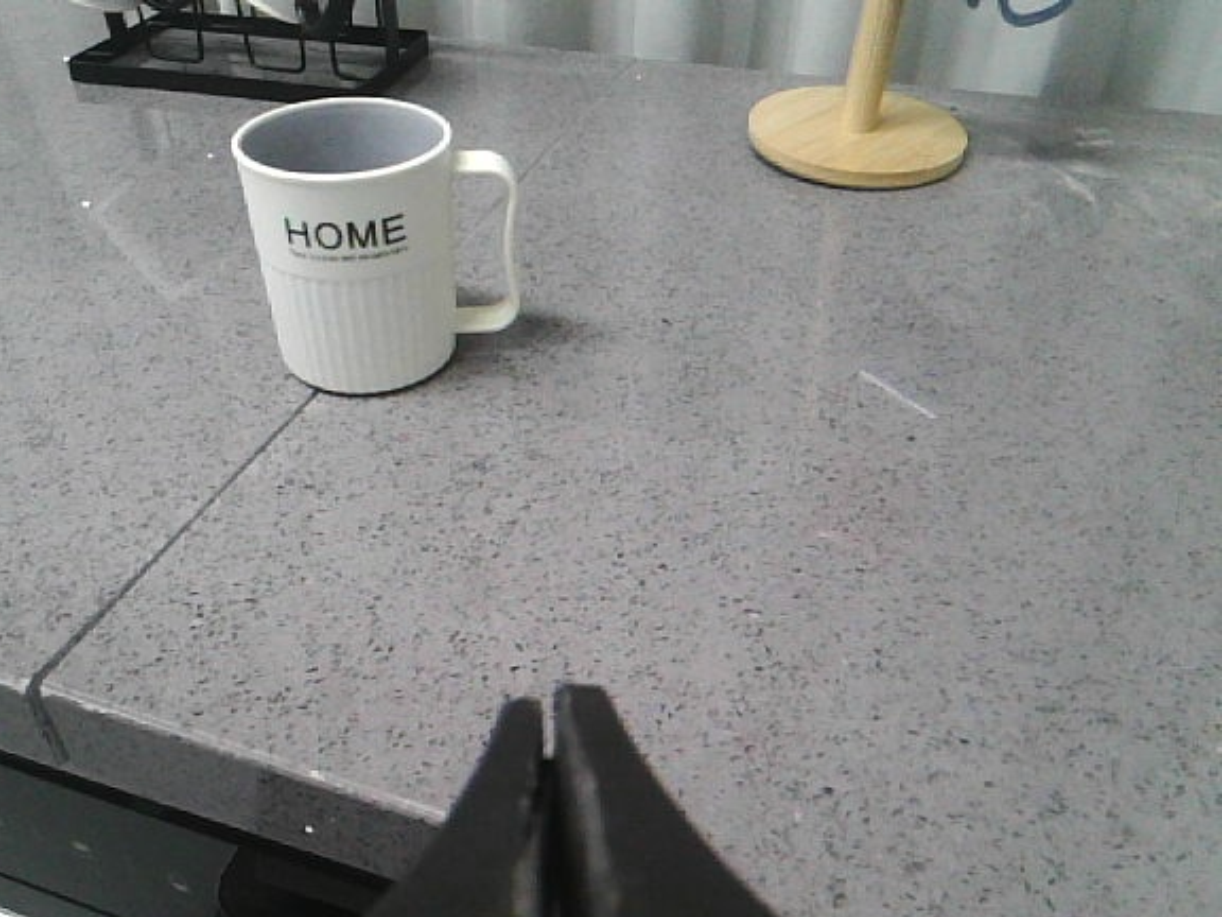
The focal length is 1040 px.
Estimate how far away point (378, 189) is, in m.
0.38
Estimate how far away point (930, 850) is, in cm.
27.1
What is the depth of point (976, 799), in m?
0.28
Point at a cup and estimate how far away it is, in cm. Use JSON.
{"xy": [346, 179], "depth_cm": 36.9}
